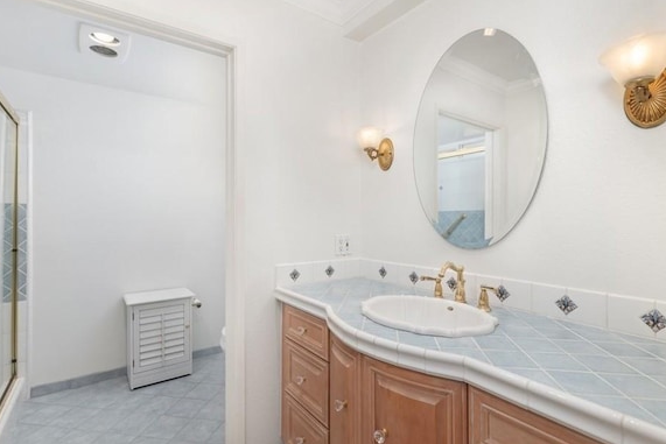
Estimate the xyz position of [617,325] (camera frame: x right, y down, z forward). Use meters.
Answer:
(0.93, 0.34, 1.04)

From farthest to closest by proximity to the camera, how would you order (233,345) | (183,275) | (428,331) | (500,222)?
(183,275) → (233,345) → (500,222) → (428,331)

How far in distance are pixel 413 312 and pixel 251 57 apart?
152cm

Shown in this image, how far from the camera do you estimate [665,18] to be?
940mm

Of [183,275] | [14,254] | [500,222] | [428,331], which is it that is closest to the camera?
[428,331]

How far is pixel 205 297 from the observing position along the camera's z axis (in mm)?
3180

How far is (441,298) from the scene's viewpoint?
145 centimetres

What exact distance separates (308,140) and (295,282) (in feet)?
2.69

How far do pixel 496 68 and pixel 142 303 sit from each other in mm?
2821

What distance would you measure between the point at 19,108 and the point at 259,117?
2.05 meters

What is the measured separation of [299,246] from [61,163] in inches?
84.2

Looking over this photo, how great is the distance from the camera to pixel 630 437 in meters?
0.58

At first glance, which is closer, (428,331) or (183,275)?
(428,331)

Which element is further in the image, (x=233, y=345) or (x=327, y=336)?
(x=233, y=345)

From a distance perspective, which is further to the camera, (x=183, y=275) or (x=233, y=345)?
(x=183, y=275)

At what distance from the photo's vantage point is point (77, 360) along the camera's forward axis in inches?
103

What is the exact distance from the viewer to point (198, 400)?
7.89 ft

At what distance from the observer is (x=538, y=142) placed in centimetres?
125

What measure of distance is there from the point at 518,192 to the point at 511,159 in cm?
15

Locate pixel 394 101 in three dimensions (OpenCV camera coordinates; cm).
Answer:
(36, -70, 187)

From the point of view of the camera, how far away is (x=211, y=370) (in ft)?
9.54

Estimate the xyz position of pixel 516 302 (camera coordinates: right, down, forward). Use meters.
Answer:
(0.75, 0.33, 1.30)

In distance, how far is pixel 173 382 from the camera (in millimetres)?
2662
